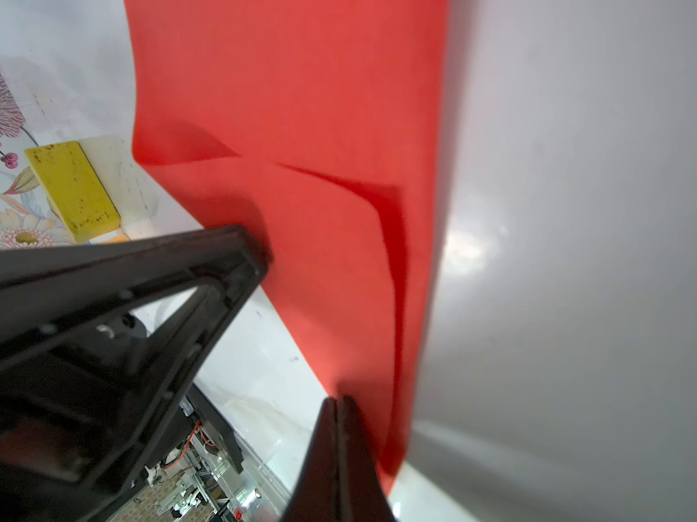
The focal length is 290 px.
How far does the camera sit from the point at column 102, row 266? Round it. About 3 inches from the camera.
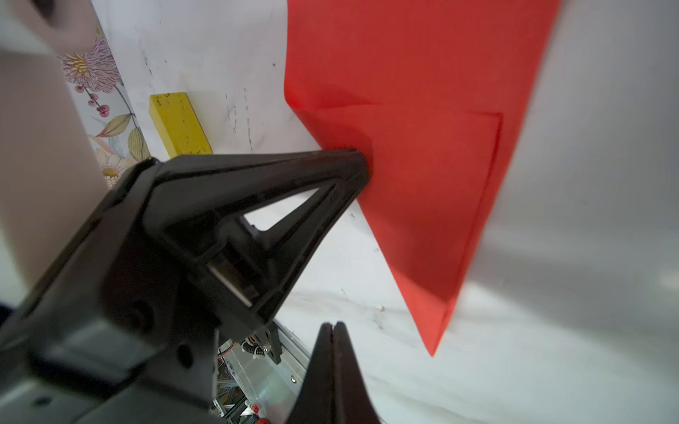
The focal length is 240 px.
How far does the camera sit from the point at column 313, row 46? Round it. About 4 inches from the camera.
